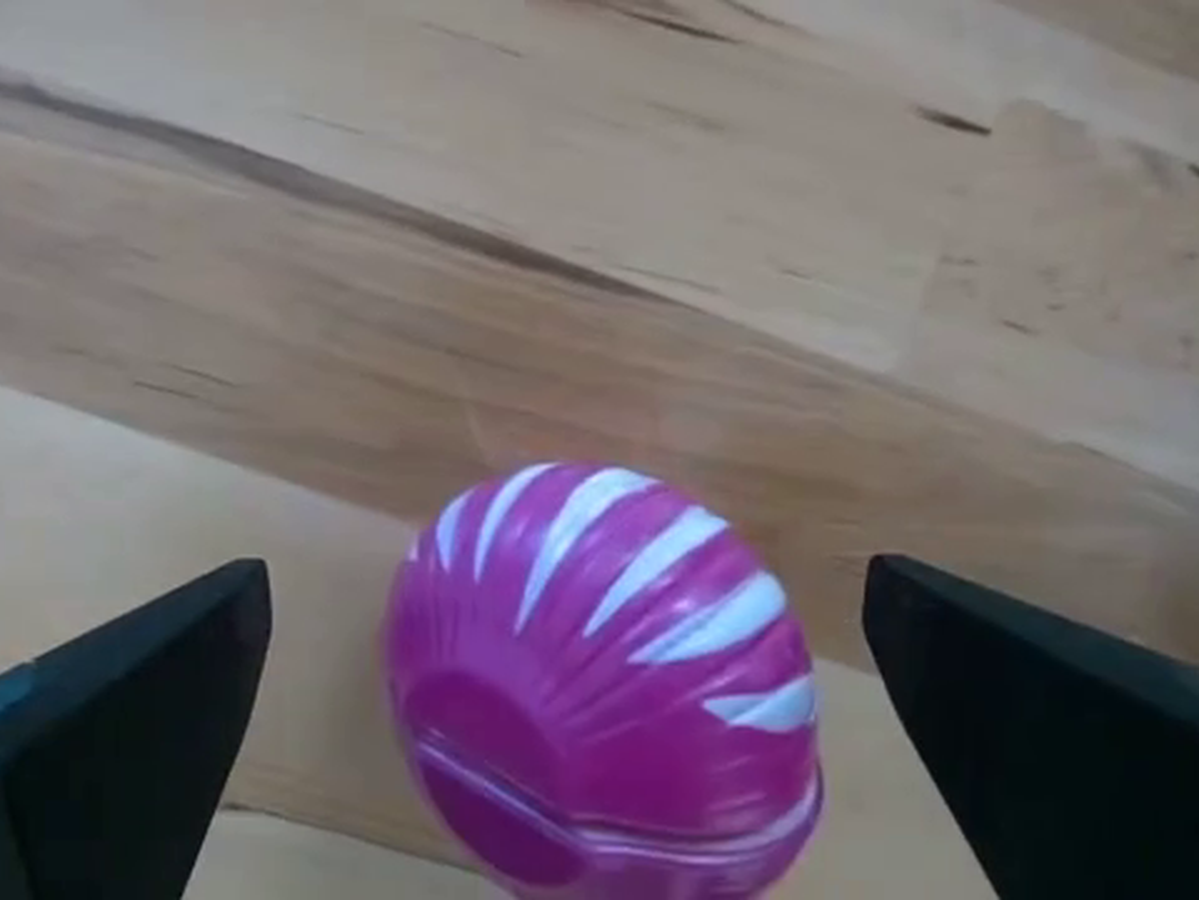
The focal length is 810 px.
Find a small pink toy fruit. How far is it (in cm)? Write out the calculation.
Position in the image: (603, 698)
Edge pixels: (390, 682), (810, 682)
Size in the image = 810 - 390 = 420 px
True size ≈ 4.4 cm
Distance from the camera = focal length × true size / size in the image = 810 × 4.4 / 420 = 8.5 cm
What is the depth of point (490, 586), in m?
0.083
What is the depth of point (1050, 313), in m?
0.117
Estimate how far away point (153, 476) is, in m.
0.121
